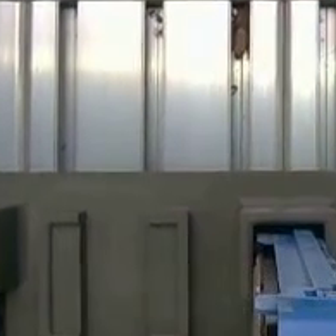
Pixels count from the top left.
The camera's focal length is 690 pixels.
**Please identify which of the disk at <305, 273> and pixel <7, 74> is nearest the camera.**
disk at <305, 273>

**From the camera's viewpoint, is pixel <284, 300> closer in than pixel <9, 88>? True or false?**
True.

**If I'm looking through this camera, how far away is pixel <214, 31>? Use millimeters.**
313

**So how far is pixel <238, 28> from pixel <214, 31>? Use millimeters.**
12

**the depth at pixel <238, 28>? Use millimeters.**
314

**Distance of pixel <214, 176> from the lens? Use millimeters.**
306

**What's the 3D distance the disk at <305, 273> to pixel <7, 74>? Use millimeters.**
194

